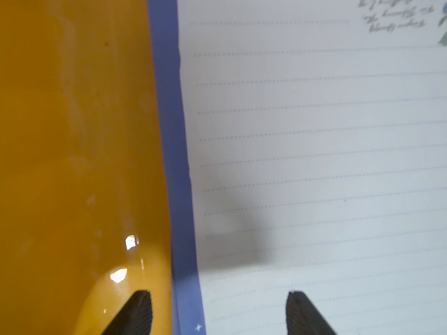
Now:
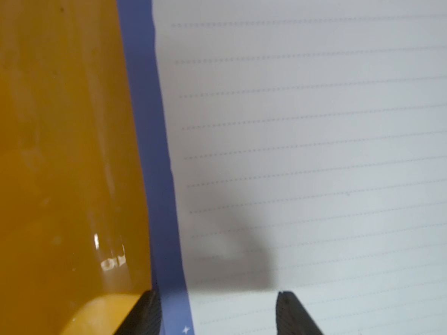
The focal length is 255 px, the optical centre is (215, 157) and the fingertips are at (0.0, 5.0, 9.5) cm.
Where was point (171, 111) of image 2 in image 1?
[191, 125]
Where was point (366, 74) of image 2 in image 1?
[358, 96]
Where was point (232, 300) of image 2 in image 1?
[241, 297]
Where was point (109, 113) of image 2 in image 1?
[140, 127]
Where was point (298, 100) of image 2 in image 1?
[300, 117]
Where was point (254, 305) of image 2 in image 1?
[261, 301]
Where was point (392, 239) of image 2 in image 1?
[388, 242]
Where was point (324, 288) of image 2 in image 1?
[327, 287]
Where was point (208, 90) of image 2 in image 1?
[222, 107]
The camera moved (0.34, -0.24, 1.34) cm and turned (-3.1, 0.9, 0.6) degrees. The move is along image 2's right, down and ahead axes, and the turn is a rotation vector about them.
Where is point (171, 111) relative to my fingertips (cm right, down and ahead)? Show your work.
Same point in image 1: (191, 125)
Lens distortion: small
Without the rotation = (191, 125) rotated by (3.1, -0.9, -0.6) degrees = (186, 111)
Shift in x = 186 - 171 = 15 px
Pixels from centre = 186 - 215 = -29 px
Depth = (focal length · move right - pixels from centre · move ahead) / shift = (255 · 0.34 - (-29) · 1.34) / 15 = (86.7 - (-38.86)) / 15 = 125.56 / 15 = 8.4 cm
Right of the camera = (x - centre x) · depth / focal length = (171 - 215) · 8.4 / 255 = -1.4 cm
Down from the camera = (y - centre y) · depth / focal length = (111 - 157) · 8.4 / 255 = -1.5 cm
Offset = (right, down, depth) - fingertips = (-1.4, -1.5, 8.4) - (0.0, 5.0, 9.5) = (-1.4, -6.5, -1.1) cm
Between the fingers? no
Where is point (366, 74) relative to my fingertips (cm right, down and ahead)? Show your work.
Same point in image 1: (358, 96)
Lens distortion: small
Without the rotation = (358, 96) rotated by (3.1, -0.9, -0.6) degrees = (354, 80)
Shift in x = 354 - 366 = -12 px
Pixels from centre = 354 - 215 = 139 px
Depth = (focal length · move right - pixels from centre · move ahead) / shift = (255 · 0.34 - 139 · 1.34) / (-12) = (86.7 - 186.26) / (-12) = -99.56 / (-12) = 8.3 cm
Right of the camera ≈ 4.9 cm
Down from the camera ≈ -2.5 cm
Offset = (right, down, depth) - fingertips = (4.9, -2.5, 8.3) - (0.0, 5.0, 9.5) = (4.9, -7.5, -1.2) cm
Between the fingers? no
